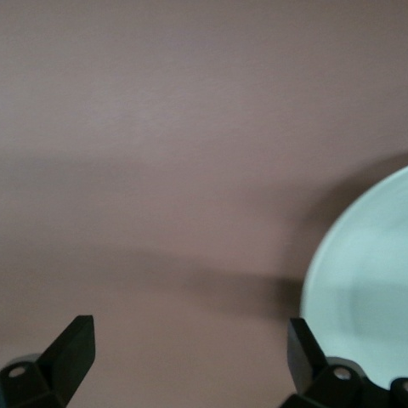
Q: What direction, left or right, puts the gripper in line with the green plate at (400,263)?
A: right
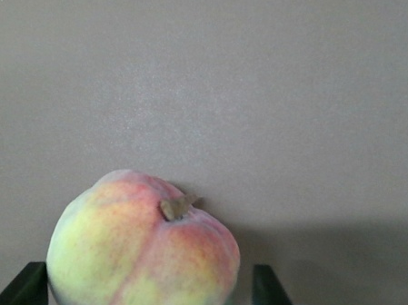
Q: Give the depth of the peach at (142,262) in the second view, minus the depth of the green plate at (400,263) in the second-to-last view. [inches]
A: -4.2 inches
